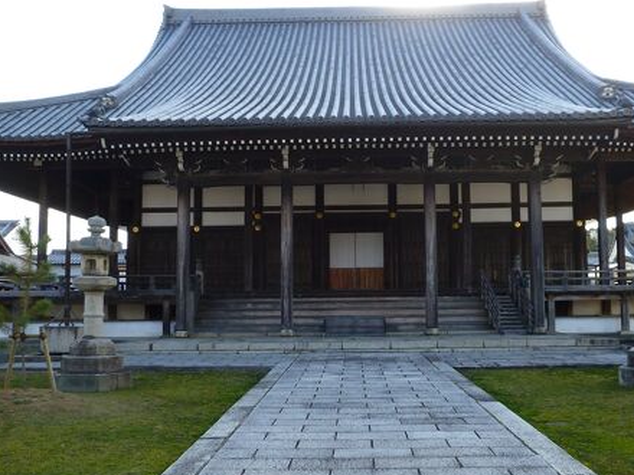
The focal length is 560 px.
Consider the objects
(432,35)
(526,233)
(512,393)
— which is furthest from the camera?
(432,35)

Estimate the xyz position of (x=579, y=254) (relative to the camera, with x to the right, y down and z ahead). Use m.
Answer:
(8.01, 0.50, 16.62)

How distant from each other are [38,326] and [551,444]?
1393cm

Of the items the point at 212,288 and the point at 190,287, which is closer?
the point at 190,287

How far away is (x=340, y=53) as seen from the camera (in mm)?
20304

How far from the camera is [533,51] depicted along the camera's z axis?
1973 cm

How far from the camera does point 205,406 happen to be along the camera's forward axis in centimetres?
697

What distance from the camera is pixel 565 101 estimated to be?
1476cm

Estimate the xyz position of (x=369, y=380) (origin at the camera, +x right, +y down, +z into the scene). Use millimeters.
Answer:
(827, 2247, 8606)

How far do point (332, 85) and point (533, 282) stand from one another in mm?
8267

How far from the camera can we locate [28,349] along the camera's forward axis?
14.2 m

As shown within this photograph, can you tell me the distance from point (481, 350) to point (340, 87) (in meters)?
8.85

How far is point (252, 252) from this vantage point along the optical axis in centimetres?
1746

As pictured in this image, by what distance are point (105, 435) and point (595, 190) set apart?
16.9m

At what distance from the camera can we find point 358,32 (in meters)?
22.0

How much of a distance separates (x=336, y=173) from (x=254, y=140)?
8.14 feet

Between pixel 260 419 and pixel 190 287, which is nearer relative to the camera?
pixel 260 419

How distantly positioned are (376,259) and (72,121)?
381 inches

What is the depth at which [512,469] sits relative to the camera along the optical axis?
4117mm

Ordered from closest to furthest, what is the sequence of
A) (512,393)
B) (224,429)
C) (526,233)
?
1. (224,429)
2. (512,393)
3. (526,233)

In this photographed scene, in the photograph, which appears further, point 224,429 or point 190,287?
point 190,287

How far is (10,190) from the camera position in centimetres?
1794

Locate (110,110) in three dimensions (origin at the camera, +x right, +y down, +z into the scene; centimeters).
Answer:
(-546, -336, 1528)
